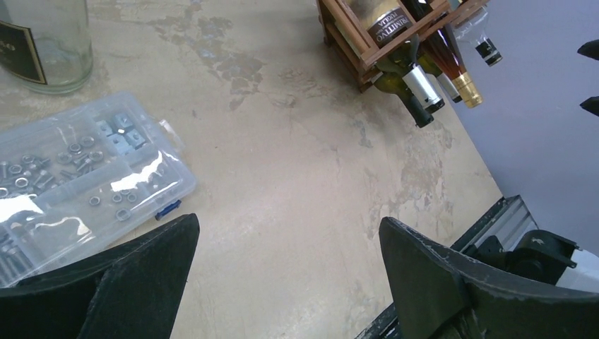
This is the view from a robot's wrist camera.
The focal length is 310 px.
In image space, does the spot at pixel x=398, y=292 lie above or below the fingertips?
below

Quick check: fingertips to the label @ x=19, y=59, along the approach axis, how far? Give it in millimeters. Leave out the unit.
183

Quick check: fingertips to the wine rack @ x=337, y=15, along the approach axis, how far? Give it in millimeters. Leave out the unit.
327

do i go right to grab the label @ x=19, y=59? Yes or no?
no

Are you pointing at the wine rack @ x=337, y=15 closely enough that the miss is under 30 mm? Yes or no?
no

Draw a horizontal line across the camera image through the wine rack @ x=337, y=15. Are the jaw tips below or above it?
below

